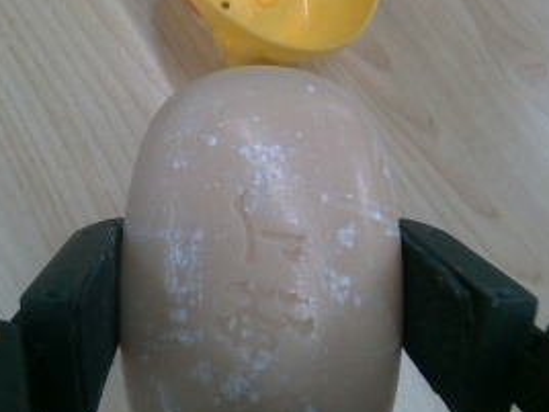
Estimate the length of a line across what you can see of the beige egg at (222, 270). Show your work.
Actual size ≈ 4.9 cm
Endpoints: (123, 270), (400, 270)
Size in pixels = 400 − 123 = 277 px
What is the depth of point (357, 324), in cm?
7.2
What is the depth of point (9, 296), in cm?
19.1
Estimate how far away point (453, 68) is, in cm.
21.0
